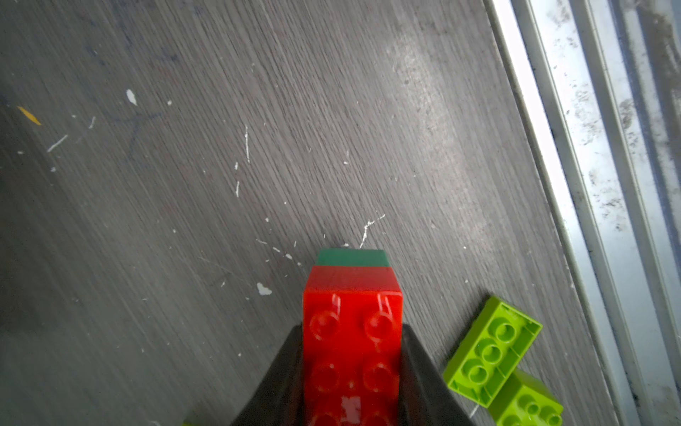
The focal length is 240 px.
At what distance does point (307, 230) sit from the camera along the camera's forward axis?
154mm

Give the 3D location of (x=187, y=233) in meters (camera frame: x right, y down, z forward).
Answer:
(-0.103, 0.017, 0.154)

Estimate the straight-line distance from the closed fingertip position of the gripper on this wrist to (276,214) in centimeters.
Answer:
8.5

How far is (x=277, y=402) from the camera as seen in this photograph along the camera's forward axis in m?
0.063

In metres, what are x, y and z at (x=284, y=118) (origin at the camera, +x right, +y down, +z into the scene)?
(-0.038, -0.050, 0.144)

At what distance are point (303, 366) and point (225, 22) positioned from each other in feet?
0.553

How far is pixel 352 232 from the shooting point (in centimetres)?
15.4

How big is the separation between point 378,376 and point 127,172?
0.590 feet

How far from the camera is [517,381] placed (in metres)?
0.154

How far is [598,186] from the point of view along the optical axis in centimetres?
14.9

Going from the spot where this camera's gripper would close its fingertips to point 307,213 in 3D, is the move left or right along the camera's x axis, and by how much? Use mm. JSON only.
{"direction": "left", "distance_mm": 25}

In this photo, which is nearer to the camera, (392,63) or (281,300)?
(392,63)

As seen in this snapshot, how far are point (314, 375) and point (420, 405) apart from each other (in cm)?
3.0

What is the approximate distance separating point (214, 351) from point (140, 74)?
173mm

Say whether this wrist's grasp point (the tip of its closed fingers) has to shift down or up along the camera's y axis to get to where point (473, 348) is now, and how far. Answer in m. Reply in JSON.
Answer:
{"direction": "down", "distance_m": 0.035}

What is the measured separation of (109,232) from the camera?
15.5 cm

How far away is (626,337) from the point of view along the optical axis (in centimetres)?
16.4

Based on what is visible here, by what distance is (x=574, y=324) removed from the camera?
0.163 meters

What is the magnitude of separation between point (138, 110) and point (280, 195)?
98mm

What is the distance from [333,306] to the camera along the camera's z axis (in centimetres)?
7.0

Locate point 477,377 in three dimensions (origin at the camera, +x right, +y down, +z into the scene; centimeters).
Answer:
(8.7, 10.8, 15.9)

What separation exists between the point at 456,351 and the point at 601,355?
0.344 feet

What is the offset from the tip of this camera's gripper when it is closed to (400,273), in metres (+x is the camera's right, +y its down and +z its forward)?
(0.035, -0.008, 0.063)
